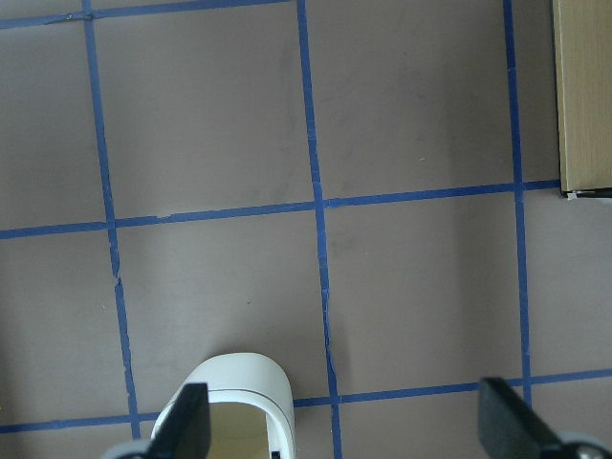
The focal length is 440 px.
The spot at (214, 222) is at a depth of 51.9cm.
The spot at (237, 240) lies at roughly 52.1cm from the camera.
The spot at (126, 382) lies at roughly 53.4cm from the camera.
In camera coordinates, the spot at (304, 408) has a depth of 54.0cm.
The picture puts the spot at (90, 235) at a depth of 51.6cm.
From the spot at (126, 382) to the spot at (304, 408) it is 21.8cm.
